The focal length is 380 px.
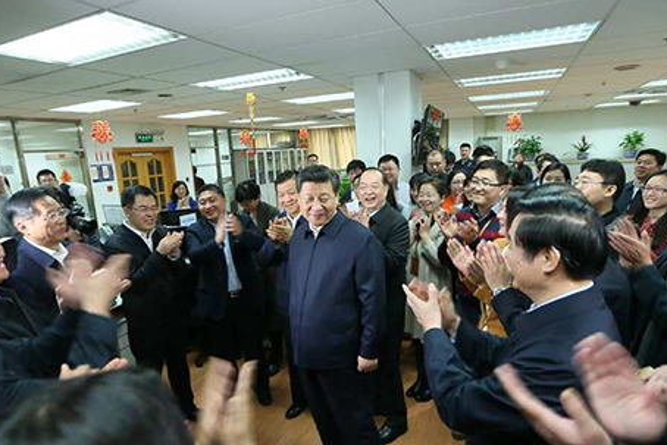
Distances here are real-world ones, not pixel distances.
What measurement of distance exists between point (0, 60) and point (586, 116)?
13329 mm

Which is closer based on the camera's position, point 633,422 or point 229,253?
point 633,422

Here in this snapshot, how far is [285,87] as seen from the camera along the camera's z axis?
17.4 ft

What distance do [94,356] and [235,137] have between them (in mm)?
10298

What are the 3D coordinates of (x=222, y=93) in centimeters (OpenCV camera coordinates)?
(-157, -182, 542)

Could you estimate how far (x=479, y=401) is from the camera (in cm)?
93

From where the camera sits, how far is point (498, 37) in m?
3.58

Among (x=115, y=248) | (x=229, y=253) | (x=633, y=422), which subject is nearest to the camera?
(x=633, y=422)

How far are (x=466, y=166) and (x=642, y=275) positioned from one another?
416cm

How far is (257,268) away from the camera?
8.96 ft

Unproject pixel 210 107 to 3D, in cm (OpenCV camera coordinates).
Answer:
(-216, -201, 675)

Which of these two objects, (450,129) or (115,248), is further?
(450,129)

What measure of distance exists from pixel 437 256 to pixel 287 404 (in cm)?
143

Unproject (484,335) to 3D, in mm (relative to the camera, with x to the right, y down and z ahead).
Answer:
(527, 398, 1340)

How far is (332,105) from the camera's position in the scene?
7517 millimetres

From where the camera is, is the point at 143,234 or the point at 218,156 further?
the point at 218,156

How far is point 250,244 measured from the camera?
2531 mm

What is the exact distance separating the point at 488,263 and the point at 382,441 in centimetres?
137

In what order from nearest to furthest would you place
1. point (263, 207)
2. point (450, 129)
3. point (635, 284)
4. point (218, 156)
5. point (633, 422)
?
point (633, 422) < point (635, 284) < point (263, 207) < point (218, 156) < point (450, 129)

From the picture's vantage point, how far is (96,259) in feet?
5.31

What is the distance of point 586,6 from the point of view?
110 inches

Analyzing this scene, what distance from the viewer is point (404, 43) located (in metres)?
3.56

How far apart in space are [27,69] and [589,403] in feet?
15.0
